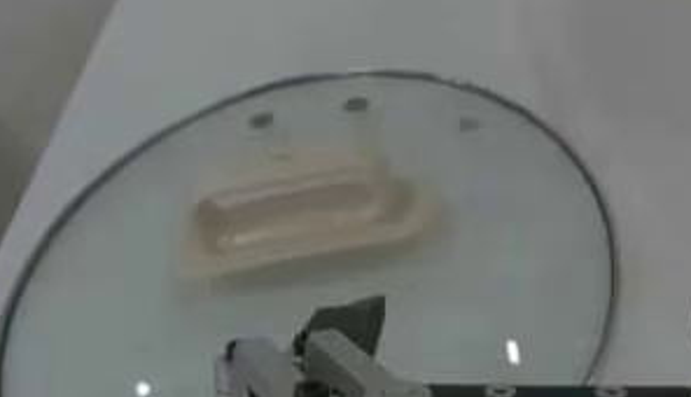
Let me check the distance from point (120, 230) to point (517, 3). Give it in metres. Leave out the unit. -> 0.282
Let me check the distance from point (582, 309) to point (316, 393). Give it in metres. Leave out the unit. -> 0.195
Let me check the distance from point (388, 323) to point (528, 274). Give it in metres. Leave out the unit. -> 0.065
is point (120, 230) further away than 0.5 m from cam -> No.
